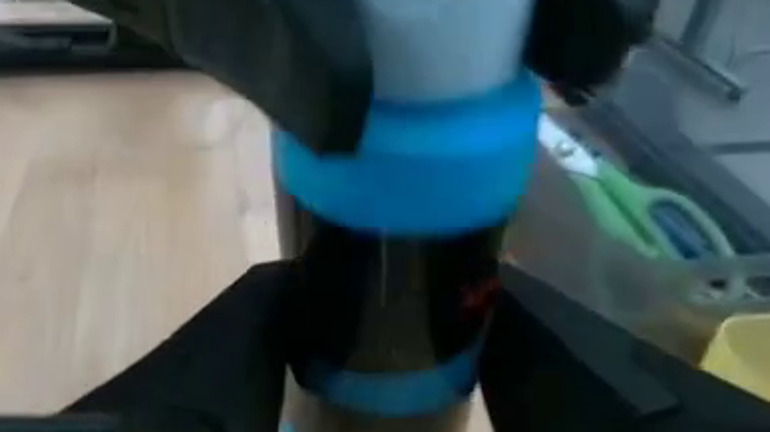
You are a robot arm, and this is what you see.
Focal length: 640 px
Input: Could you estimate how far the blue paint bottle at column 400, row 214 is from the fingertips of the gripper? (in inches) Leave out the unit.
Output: 1.6
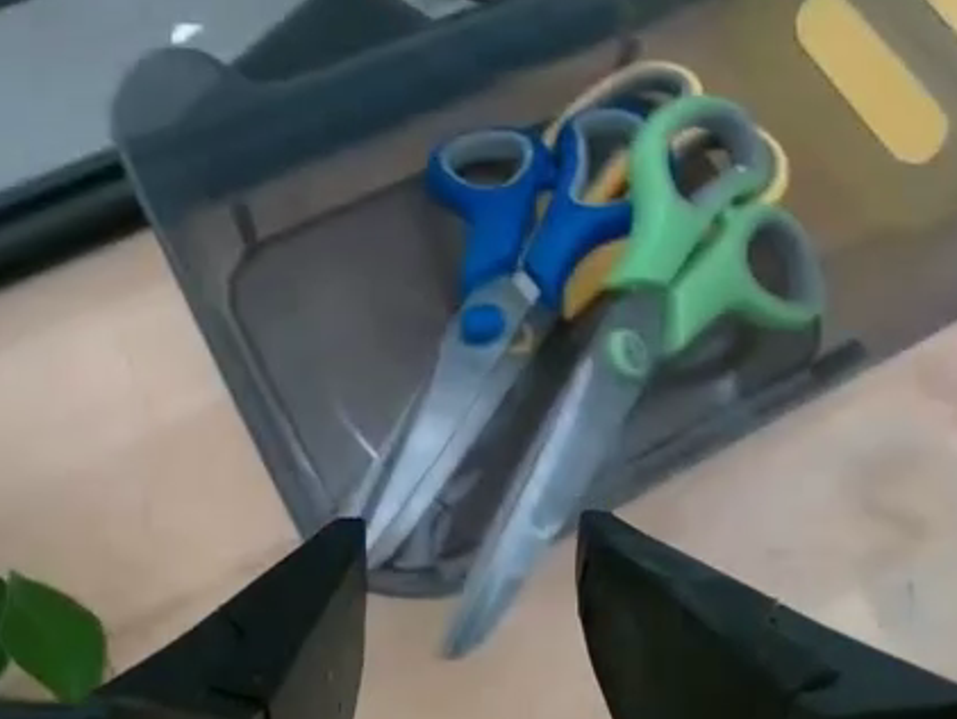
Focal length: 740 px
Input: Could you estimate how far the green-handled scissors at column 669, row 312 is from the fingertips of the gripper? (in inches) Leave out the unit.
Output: 3.3
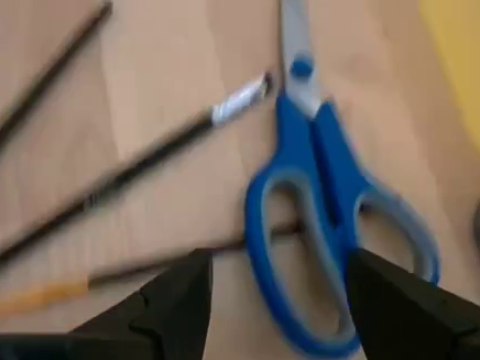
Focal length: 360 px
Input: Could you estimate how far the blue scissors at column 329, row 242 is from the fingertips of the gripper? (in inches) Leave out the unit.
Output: 1.3
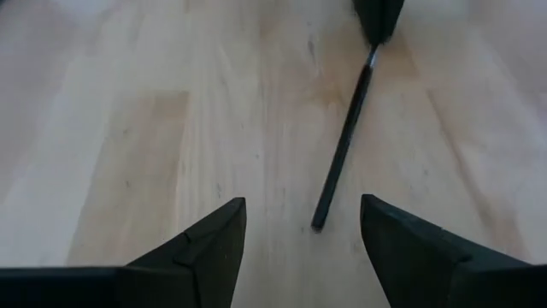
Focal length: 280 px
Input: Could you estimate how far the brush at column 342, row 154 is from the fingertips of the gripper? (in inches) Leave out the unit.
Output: 1.8
